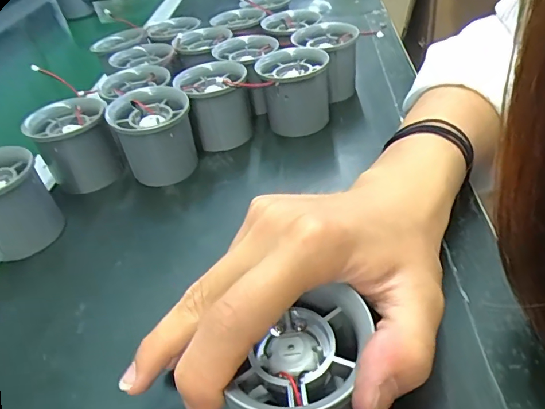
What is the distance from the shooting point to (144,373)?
16.4cm

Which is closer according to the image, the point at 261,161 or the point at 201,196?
the point at 201,196

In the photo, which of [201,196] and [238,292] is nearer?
[238,292]

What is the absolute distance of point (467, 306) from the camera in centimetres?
20.6

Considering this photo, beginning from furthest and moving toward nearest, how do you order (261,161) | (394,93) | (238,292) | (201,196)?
1. (394,93)
2. (261,161)
3. (201,196)
4. (238,292)

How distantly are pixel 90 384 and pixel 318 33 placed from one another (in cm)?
32.0

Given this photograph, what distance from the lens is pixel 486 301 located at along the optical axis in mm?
208

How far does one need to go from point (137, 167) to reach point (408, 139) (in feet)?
0.59

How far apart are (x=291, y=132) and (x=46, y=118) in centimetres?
18.0

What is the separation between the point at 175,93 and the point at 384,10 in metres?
0.35

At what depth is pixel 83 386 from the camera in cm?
19.8

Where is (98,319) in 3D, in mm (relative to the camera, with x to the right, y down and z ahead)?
(-92, 60, 228)

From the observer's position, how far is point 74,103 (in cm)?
32.2

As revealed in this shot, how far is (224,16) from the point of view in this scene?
17.65 inches

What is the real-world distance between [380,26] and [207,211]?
0.35m

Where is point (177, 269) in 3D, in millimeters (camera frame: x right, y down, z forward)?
(-54, 37, 248)

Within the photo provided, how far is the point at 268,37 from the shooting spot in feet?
1.22

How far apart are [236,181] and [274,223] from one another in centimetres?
15.1

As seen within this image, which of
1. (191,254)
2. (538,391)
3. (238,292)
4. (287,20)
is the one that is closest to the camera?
(238,292)

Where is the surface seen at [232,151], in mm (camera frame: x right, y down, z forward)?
(-31, -41, 336)

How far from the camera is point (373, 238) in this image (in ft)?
0.53

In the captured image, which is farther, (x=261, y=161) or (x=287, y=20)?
(x=287, y=20)

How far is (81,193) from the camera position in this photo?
0.32 metres
